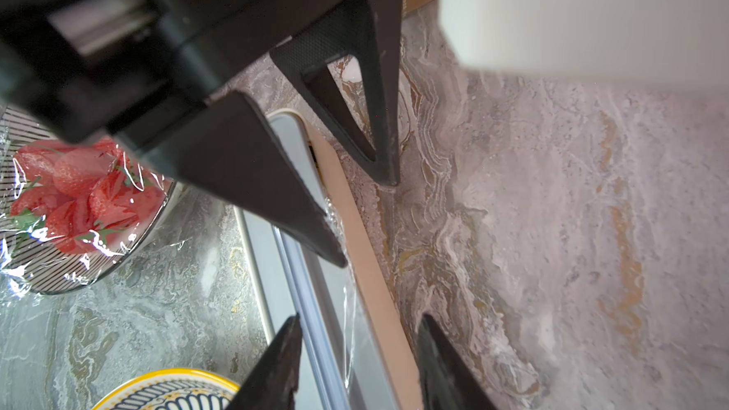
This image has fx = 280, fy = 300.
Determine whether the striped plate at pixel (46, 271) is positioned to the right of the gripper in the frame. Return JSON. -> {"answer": false}
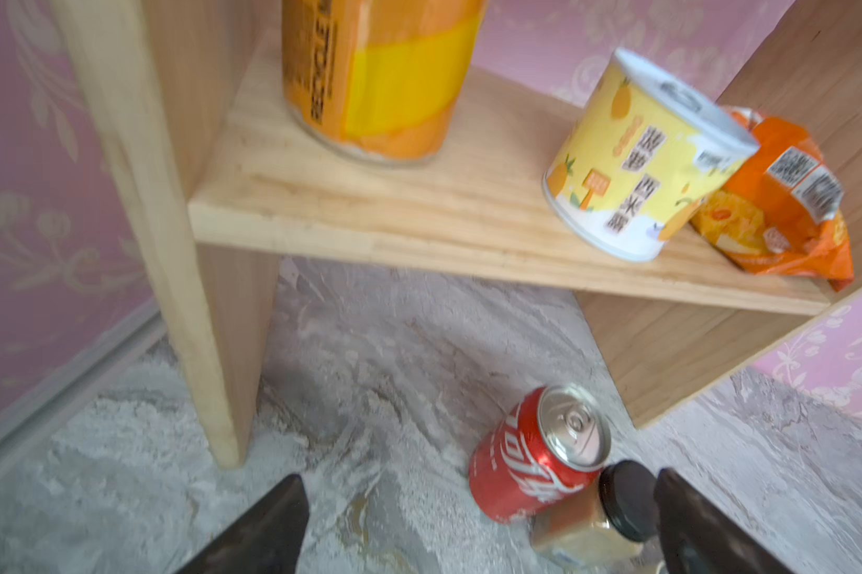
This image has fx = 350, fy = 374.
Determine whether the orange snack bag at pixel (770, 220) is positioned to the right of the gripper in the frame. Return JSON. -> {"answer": true}
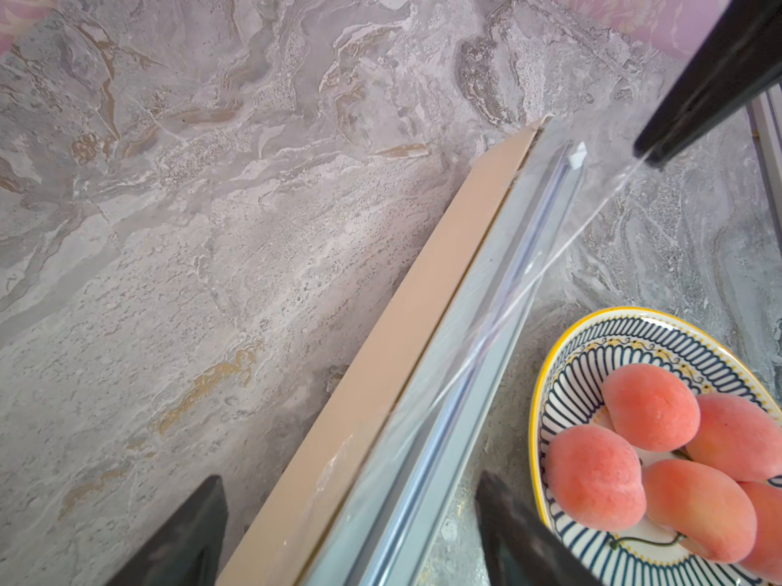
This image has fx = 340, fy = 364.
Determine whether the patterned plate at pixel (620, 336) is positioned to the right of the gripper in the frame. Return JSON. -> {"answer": true}
